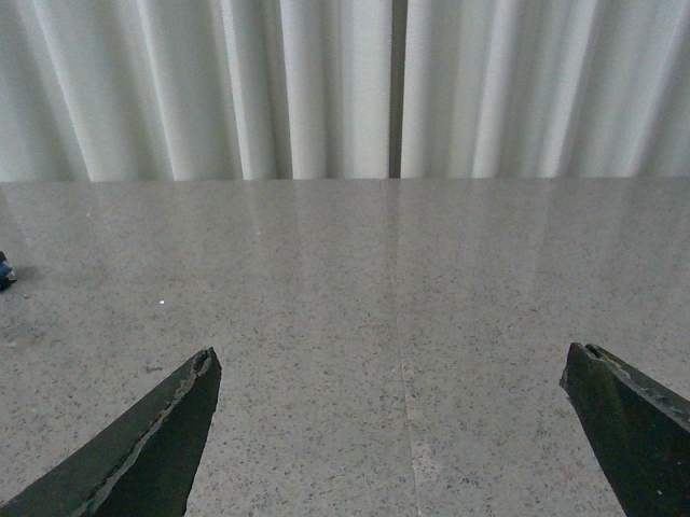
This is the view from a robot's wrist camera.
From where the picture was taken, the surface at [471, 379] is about 12.4 inches away.
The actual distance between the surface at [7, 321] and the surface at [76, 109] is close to 16.8 inches.
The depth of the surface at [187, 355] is 13.3 inches.
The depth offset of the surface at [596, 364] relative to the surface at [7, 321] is -11.4 inches.
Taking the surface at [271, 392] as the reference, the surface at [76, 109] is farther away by 14.2 inches.
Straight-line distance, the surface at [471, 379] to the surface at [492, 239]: 9.4 inches.
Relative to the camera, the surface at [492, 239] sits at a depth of 20.0 inches.
